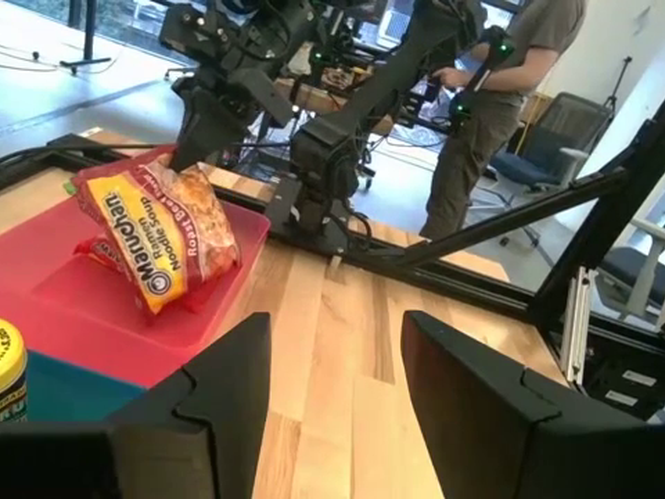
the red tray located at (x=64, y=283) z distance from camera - 16 in
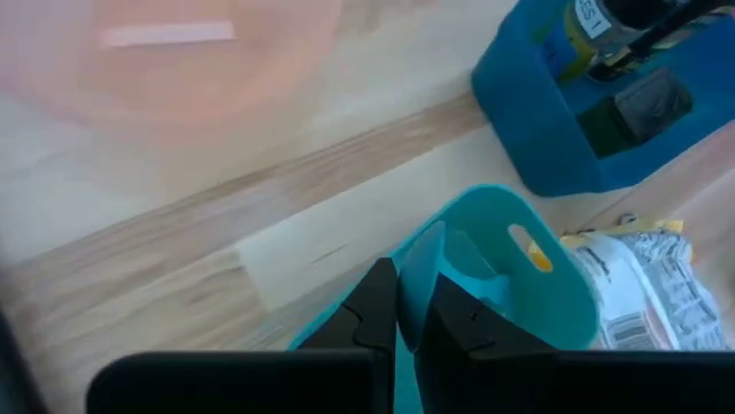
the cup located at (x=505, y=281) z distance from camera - 9 in
